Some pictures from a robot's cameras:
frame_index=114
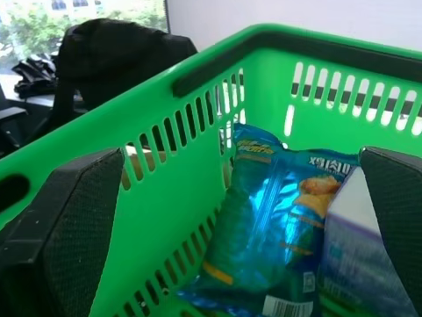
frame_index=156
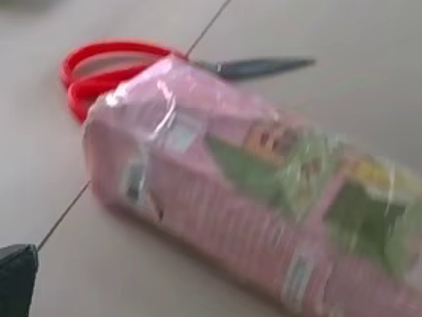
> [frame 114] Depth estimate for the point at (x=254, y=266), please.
Roughly 27.2 cm
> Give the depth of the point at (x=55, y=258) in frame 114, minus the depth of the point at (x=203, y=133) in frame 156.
-19.5 cm
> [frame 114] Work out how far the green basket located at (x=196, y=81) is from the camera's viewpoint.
Roughly 26.4 cm
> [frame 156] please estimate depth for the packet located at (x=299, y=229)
Roughly 23.3 cm
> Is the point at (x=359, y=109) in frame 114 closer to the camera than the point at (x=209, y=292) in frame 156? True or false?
False
